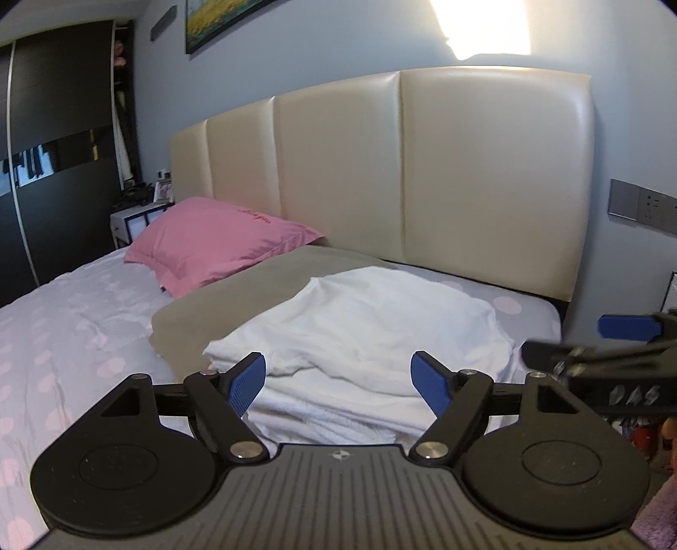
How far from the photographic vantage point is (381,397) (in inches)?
10.98

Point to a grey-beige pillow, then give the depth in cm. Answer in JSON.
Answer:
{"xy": [253, 287], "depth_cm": 65.6}

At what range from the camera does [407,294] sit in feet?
1.321

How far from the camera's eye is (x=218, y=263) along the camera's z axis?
2.658 feet

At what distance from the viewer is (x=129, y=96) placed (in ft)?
5.843

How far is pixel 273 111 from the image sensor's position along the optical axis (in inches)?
37.61

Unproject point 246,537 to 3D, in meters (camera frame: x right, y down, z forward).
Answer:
(-0.015, 0.041, 0.037)

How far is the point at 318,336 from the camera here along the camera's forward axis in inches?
13.84

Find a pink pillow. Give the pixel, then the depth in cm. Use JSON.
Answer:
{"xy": [220, 241], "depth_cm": 87.9}

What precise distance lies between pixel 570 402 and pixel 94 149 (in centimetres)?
270.3

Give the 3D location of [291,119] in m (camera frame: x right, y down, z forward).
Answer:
(-0.163, -0.535, 0.923)

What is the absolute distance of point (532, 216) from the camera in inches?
24.66

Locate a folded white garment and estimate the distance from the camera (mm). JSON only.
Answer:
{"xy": [364, 338], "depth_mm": 344}

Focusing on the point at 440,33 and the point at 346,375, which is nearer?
the point at 346,375

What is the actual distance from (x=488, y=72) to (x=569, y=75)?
0.198 m

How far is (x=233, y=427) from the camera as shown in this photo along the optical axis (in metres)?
0.069

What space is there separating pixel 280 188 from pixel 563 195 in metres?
0.887

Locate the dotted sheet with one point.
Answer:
(64, 338)

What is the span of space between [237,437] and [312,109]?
0.983 m

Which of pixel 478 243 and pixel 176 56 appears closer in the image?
pixel 478 243

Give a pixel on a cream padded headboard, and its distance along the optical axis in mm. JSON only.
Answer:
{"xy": [423, 169], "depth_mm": 750}

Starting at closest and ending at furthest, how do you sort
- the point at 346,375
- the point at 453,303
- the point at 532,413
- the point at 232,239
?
the point at 532,413, the point at 346,375, the point at 453,303, the point at 232,239
